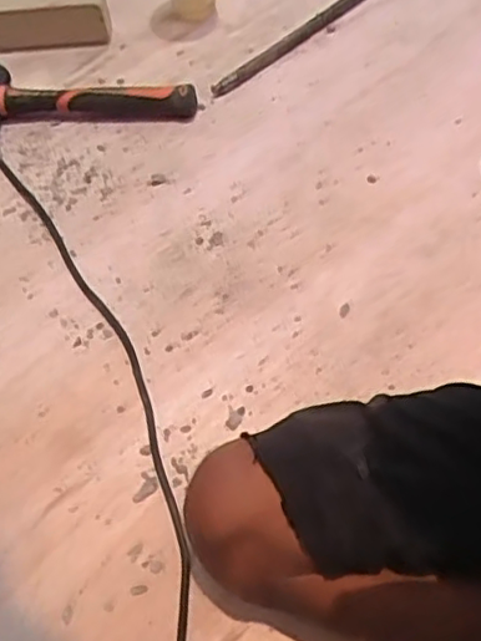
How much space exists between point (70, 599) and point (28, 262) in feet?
1.224

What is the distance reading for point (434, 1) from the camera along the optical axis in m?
1.023

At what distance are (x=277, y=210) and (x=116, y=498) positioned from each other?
1.213 ft

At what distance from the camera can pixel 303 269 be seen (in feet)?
2.656

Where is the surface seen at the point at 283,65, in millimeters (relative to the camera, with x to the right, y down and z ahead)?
(56, -322, 970)

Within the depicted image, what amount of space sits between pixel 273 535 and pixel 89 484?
0.228 metres

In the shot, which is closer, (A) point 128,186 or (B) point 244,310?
(B) point 244,310

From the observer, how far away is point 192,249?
0.834 m

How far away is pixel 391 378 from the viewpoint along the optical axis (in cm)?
72.6

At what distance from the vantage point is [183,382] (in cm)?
74.1

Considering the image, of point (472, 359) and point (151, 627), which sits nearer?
point (151, 627)

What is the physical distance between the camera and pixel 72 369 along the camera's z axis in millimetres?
761

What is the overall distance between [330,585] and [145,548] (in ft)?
0.640

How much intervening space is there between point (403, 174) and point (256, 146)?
0.598 ft

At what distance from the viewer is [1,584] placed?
651 mm

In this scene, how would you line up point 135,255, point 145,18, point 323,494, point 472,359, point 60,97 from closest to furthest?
point 323,494 < point 472,359 < point 135,255 < point 60,97 < point 145,18

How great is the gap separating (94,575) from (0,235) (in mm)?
406

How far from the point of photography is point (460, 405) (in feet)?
1.901

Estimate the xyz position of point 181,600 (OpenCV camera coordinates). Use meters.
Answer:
(-0.051, 0.241, 0.628)

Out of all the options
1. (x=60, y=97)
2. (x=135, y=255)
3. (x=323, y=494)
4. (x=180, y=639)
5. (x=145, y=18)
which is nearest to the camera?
(x=323, y=494)

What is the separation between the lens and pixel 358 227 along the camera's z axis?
2.750 feet

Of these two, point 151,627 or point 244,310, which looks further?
point 244,310

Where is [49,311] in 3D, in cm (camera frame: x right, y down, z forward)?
(-20.0, -0.8, 79.7)
